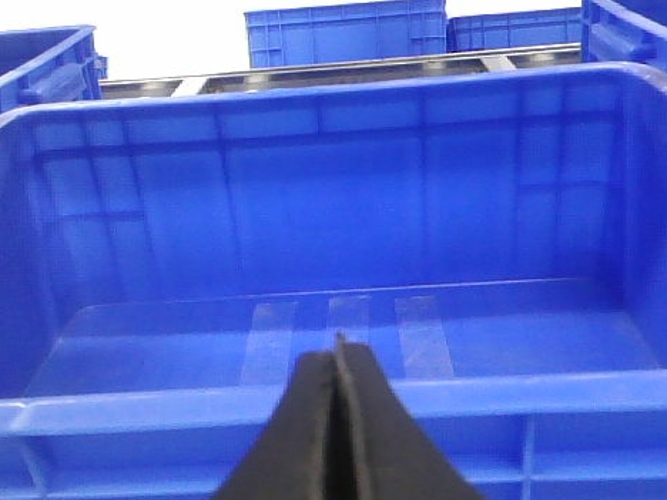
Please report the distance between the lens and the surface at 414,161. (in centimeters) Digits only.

48.3

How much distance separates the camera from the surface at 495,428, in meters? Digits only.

0.196

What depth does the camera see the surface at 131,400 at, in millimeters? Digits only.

199

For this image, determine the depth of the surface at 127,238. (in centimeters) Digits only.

51.5

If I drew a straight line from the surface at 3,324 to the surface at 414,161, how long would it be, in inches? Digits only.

11.2

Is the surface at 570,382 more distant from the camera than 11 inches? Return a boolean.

false

